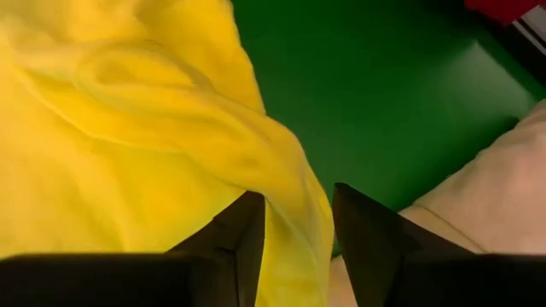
### Give me the range from the camera to pixel [252, 267]. Round it.
8 centimetres

### Which lies at a shorter distance from the camera: pixel [344, 178] or pixel [499, 23]?
Pixel [344, 178]

### Does pixel [242, 90] sit beyond the 30 centimetres mark from the camera?
Nope

### Looking at this photo, is pixel [48, 109] farther from the camera than pixel [403, 159]?
Nope

### Please tell me the depth of pixel [230, 80] as seen from the camera. Round it.
20 centimetres

